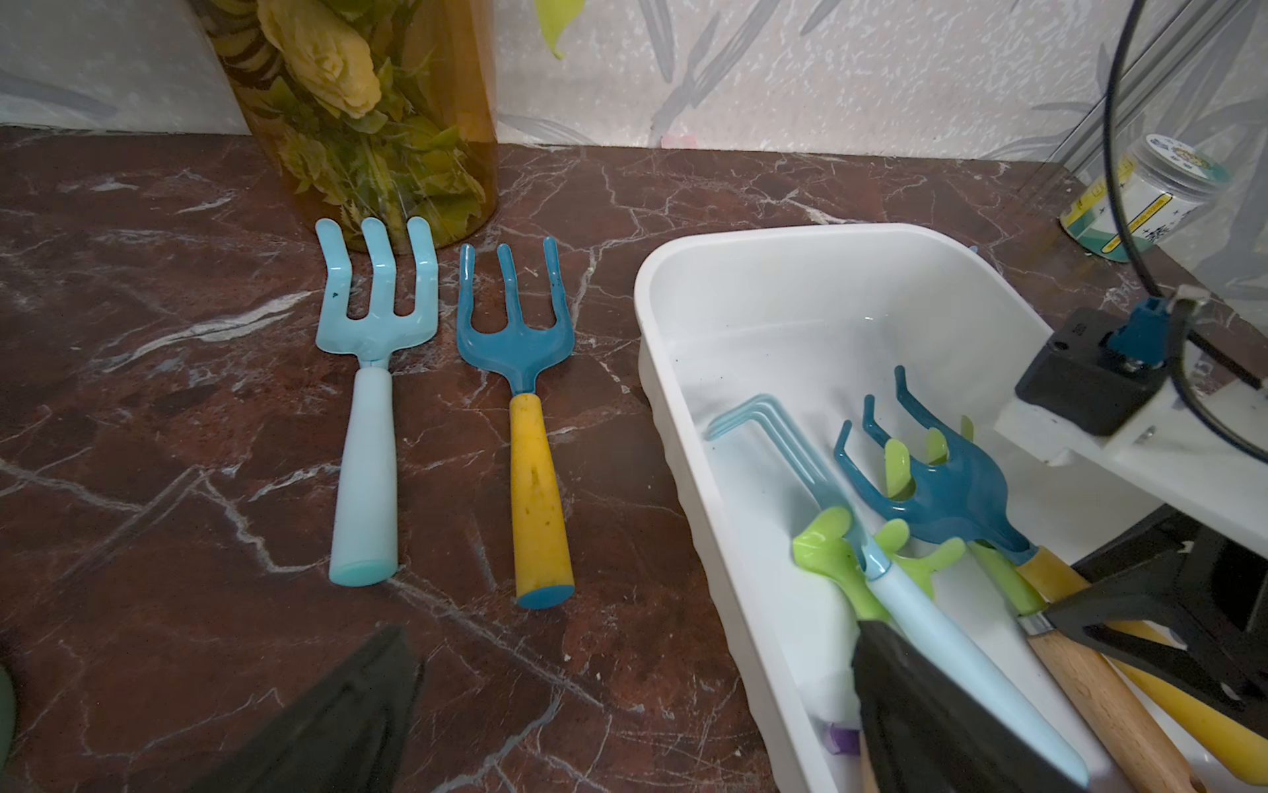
Dragging the mouse pointer from the wooden handle at pixel (1142, 750) to the yellow handle at pixel (543, 568) in this image, which way would it move, right or left?
Answer:
left
Pushing the wooden handle at pixel (1142, 750) away from the yellow handle at pixel (543, 568): right or left, camera view?
Answer:
right
